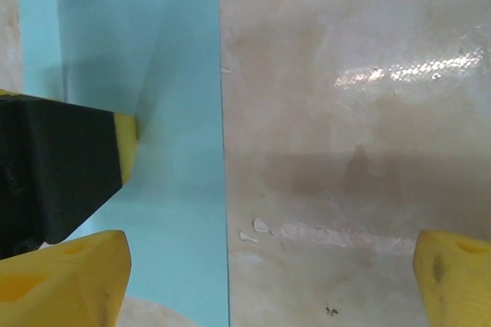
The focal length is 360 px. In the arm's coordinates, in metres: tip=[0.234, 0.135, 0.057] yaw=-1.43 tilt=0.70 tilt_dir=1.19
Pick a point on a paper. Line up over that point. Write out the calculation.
Paper: pixel (119, 25)
Going straight down, the gripper lands at: (348, 195)
Offset right in the picture ~ -0.133 m
Offset up in the picture ~ 0.069 m
Picture right, in the arm's axes = (cos(yaw), sin(yaw)) = (cos(-1.43), sin(-1.43)) = (0.140, -0.990)
Picture up, in the arm's axes = (-sin(yaw), cos(yaw)) = (0.990, 0.140)
Move = offset right * picture right + offset up * picture up = -0.133 * (0.140, -0.990) + 0.069 * (0.990, 0.140) = (0.050, 0.141) m
Target = tip + move = (0.234, 0.135) + (0.050, 0.141) = (0.284, 0.276) m
Distance to move = sqrt(0.050**2 + 0.141**2) = 0.150 m
Lined up to begin with (within 0.02 m)? 0.150 >= 0.02, so no
